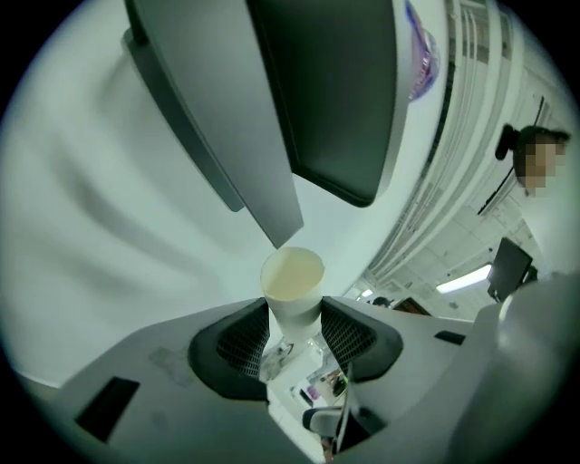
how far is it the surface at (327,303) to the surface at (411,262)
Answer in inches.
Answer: 114.9 inches
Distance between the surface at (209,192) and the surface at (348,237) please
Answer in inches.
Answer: 15.0 inches
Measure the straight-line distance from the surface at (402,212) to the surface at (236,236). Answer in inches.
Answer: 82.1 inches
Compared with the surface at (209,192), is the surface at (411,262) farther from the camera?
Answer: yes
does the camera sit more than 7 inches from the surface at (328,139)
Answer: no
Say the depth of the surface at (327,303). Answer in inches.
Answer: 3.8 inches
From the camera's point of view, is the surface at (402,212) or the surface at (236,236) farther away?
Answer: the surface at (402,212)
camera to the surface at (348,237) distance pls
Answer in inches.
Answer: 15.5 inches
